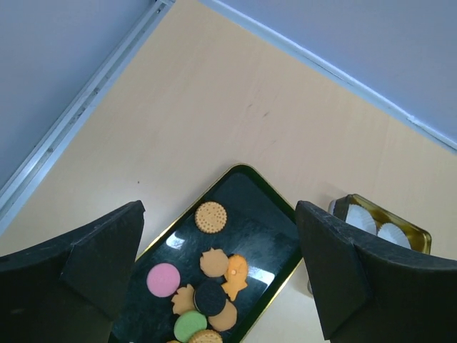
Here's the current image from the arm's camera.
### What are the components, in millimeters, of the vector that starts at the fingertips and ends at the round dotted cookie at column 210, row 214? Use camera axes x right, y down, z forward.
(-25, 43, 273)

